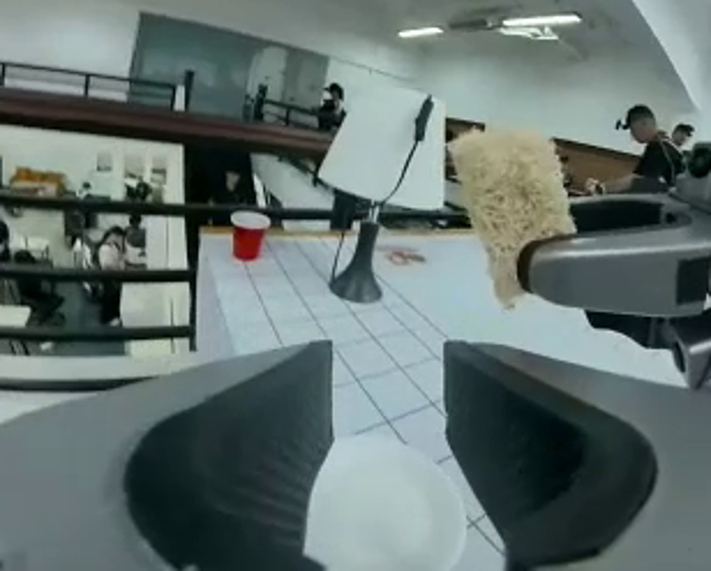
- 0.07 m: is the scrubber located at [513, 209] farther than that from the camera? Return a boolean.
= true
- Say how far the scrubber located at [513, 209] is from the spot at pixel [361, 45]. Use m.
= 7.52
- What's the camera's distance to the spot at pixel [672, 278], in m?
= 0.10
